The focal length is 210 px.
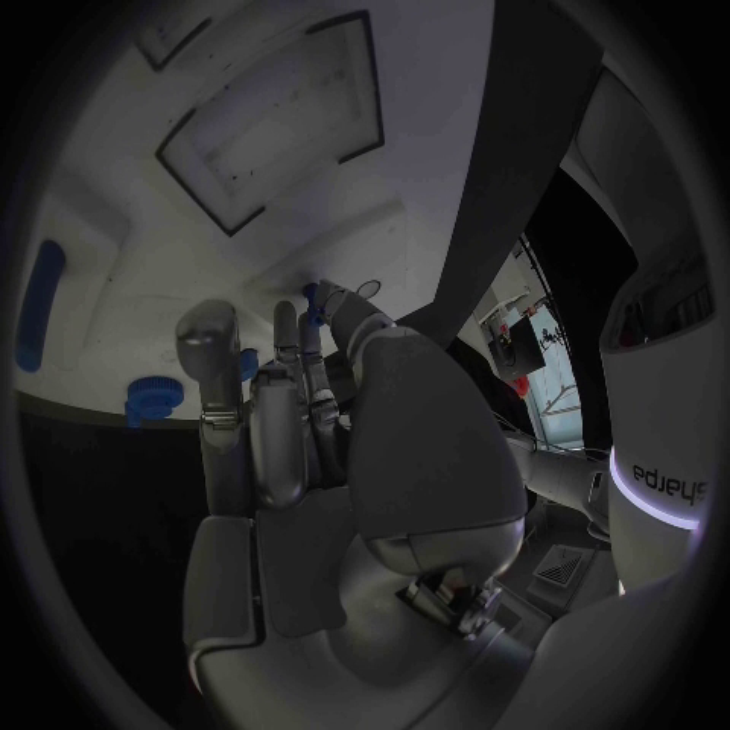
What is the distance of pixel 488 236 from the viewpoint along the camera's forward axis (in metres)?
0.171

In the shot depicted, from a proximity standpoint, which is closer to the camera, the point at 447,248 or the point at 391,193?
the point at 391,193

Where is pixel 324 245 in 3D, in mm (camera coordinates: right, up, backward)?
(-20, 55, -110)

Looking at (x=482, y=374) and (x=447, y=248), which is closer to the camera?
(x=447, y=248)

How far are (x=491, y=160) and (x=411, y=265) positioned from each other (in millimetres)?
96

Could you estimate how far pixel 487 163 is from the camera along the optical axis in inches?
3.72

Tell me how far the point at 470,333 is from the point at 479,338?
0.308 feet

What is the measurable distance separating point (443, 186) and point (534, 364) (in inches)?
72.58

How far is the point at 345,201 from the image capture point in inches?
3.77

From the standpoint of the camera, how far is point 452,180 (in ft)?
0.336

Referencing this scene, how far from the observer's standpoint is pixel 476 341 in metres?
1.542

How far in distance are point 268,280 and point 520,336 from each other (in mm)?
1919

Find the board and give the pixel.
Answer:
(303, 93)

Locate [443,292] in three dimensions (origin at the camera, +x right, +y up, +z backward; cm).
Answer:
(11.0, 7.6, -25.2)

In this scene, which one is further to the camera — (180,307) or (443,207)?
(443,207)

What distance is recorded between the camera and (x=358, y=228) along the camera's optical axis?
109mm

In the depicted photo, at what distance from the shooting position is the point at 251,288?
0.115 meters

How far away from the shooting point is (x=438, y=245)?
15.9 centimetres
